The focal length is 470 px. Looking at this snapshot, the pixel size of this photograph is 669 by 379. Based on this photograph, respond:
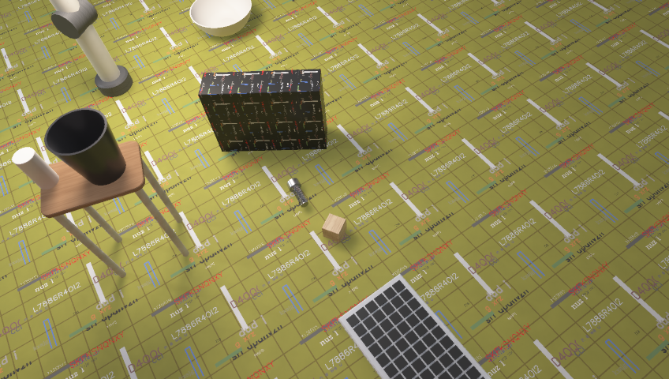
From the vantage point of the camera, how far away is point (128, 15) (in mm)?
1254

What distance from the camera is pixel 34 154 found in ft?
2.050

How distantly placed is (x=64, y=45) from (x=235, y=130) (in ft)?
2.047

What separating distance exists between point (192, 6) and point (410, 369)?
976mm

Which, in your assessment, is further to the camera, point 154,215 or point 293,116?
point 293,116

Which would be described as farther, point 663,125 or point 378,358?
point 663,125

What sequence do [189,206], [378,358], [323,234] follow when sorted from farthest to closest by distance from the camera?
[189,206] > [323,234] > [378,358]

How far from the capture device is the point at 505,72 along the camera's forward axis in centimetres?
105.5

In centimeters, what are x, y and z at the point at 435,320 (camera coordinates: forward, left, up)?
(74.6, -16.1, -20.8)

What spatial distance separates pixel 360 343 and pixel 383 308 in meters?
0.066

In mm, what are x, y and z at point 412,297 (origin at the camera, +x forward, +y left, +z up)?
(769, -127, -176)

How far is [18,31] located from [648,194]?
1525 millimetres

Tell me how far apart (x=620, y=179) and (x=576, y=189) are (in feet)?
0.288

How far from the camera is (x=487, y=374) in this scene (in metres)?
0.699

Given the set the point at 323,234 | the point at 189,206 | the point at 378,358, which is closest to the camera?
the point at 378,358

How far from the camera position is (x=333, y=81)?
1.072 m

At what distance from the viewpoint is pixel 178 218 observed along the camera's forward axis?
0.879 m

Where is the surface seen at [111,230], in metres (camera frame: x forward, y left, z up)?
(0.843, 0.399, -0.074)

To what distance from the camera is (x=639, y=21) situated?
1.119 m

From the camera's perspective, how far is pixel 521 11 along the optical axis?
3.825 ft

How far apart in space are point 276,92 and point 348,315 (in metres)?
0.401

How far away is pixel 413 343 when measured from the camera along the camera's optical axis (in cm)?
72.9
